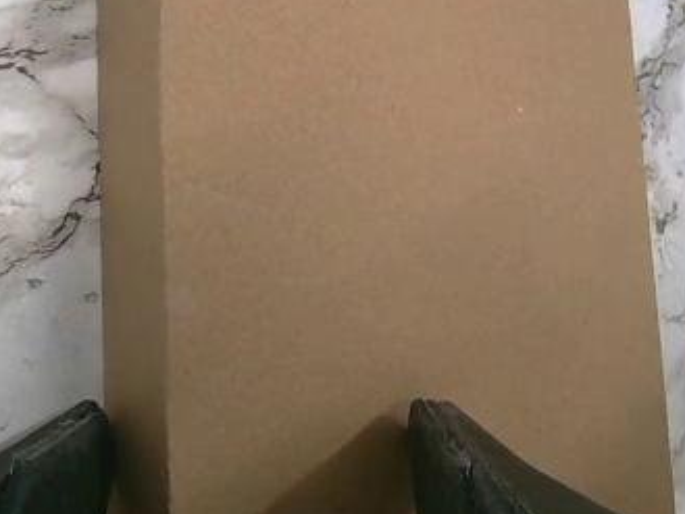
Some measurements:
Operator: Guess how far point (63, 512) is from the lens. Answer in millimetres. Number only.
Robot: 112
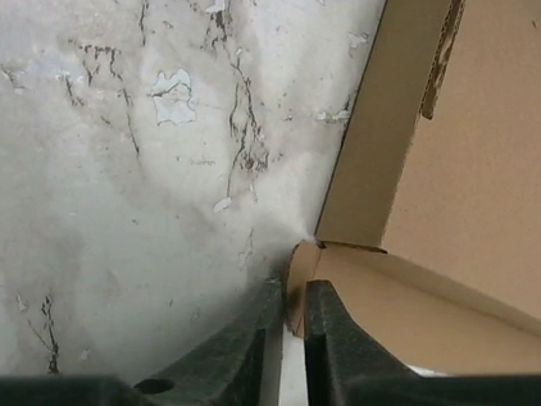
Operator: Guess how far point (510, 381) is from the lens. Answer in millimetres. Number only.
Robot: 32
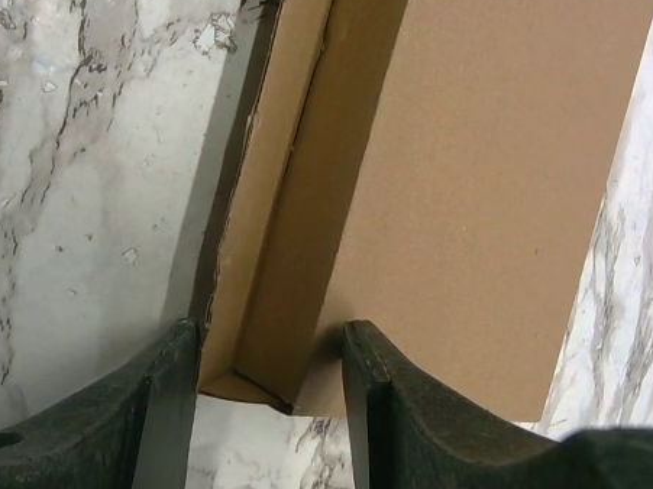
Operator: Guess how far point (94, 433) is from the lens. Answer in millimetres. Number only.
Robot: 74
